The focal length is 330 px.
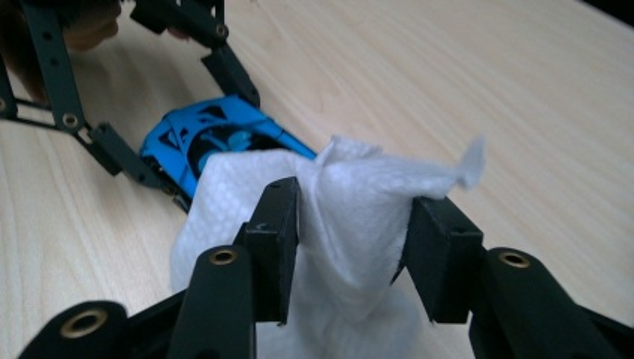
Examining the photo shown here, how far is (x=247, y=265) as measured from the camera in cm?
6.4

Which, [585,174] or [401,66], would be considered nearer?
[585,174]

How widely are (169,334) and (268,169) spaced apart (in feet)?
0.205

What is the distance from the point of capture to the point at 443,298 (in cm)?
7.3

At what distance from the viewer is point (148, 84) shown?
22.0 centimetres

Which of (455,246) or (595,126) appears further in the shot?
(595,126)

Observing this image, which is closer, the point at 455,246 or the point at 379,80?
the point at 455,246

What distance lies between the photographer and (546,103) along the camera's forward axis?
254mm

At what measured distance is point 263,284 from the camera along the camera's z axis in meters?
0.072

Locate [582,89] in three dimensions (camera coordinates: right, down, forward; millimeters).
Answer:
(223, -76, 271)

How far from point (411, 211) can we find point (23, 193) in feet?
0.632

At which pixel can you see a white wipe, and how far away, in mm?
(329,217), 96 mm

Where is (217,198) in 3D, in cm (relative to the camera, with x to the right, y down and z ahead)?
(-3.4, 0.6, 11.1)

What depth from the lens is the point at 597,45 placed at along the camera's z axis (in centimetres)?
31.5

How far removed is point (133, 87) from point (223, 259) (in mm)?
198

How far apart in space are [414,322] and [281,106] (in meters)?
0.153

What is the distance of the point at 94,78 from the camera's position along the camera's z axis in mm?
218

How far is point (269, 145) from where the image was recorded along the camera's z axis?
17.5 centimetres
